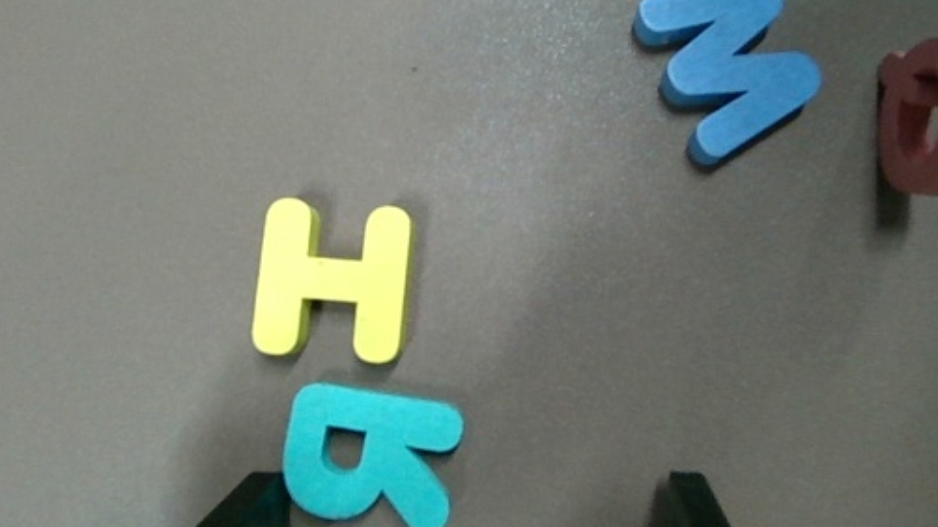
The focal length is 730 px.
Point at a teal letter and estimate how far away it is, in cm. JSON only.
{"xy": [367, 455], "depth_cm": 14.4}
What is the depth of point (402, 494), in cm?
14.4
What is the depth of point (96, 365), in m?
0.148
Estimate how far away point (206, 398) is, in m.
0.149
